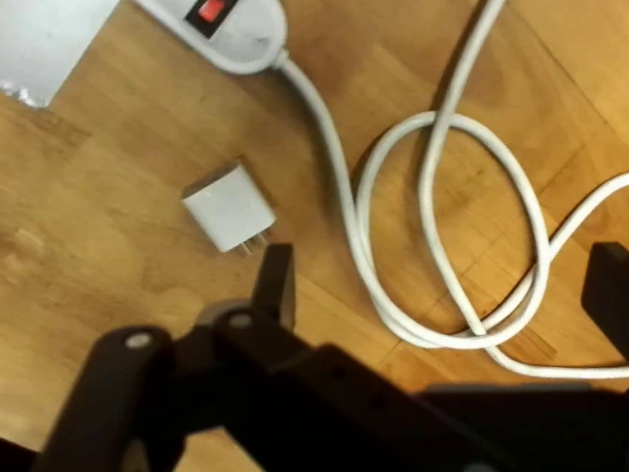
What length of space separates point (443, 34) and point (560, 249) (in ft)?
0.65

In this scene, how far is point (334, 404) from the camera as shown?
0.268ft

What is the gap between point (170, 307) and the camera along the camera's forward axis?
1.240ft

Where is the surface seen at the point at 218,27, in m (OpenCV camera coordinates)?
(-0.051, -0.111, 0.289)

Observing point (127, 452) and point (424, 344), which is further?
point (424, 344)

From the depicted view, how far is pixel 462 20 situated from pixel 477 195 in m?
0.12

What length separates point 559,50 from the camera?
351mm

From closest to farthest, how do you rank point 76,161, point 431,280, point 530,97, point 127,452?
point 127,452, point 76,161, point 530,97, point 431,280

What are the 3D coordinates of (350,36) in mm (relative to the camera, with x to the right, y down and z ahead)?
(23, -124, 330)

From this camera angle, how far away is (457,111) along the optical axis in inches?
14.07

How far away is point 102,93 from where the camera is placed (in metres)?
0.32

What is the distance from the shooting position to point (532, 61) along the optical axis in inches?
13.83

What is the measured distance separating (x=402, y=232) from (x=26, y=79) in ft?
0.82

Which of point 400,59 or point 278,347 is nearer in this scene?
point 278,347

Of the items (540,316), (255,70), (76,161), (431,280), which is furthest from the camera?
(540,316)

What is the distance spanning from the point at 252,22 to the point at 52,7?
108mm

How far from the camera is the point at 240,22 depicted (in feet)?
0.95

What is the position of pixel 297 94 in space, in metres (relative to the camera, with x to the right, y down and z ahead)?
(-0.010, -0.089, 0.337)

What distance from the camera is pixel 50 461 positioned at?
79 millimetres

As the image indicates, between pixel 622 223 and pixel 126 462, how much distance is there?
0.44 metres

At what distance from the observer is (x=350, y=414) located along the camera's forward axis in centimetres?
7.9

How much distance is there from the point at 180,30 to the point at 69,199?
129 millimetres

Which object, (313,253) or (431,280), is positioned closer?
(313,253)
